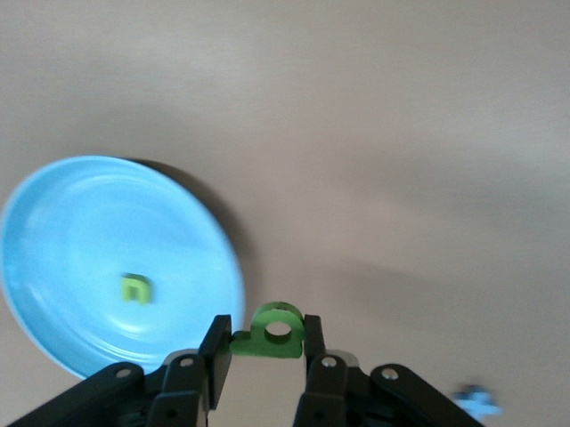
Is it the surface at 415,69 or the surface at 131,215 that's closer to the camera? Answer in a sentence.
Of the surface at 415,69 and the surface at 131,215, the shallower in depth is the surface at 415,69.
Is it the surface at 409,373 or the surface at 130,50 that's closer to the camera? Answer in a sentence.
Of the surface at 409,373 and the surface at 130,50, the shallower in depth is the surface at 409,373.
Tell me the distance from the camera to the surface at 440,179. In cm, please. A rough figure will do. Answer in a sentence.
The surface at 440,179 has a depth from the camera of 24 cm.
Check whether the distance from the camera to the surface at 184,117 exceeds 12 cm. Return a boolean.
True
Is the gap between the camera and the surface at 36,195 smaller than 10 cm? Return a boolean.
False
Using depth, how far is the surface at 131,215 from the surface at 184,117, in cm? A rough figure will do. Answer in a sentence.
The estimated distance from the surface at 184,117 to the surface at 131,215 is 9 cm.
